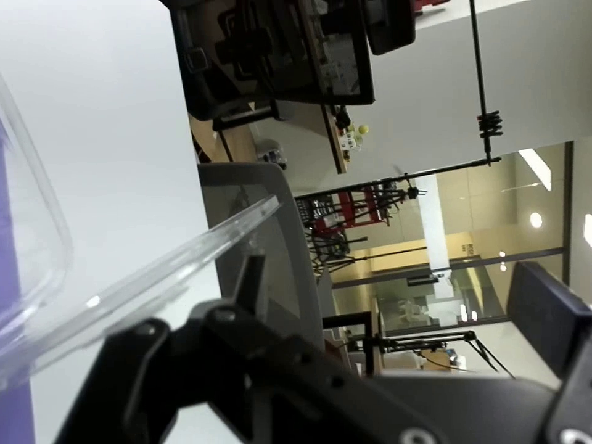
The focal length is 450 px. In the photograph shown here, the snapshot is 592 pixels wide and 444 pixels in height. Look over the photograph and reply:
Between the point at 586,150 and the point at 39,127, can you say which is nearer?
the point at 39,127

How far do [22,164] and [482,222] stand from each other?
513.4 cm

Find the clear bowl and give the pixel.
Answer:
(36, 209)

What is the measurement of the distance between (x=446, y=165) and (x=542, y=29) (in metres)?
1.08

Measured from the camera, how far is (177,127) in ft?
1.99

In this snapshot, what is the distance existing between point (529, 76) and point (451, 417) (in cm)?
359.1

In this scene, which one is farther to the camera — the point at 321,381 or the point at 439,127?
the point at 439,127

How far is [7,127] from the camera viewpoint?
0.34 metres

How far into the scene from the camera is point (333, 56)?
1396 mm

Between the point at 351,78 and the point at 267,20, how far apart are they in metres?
0.31

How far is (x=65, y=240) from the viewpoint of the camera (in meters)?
0.37

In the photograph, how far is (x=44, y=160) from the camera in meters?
0.37

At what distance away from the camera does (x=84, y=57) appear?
44.1cm

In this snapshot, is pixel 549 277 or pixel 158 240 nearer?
pixel 549 277

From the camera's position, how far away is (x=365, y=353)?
6.264ft

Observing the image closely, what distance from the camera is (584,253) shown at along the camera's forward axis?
448.5 cm

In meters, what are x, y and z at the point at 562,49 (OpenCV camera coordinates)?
(1.800, -1.165, 3.023)

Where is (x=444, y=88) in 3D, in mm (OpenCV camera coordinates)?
(1046, -939, 3160)
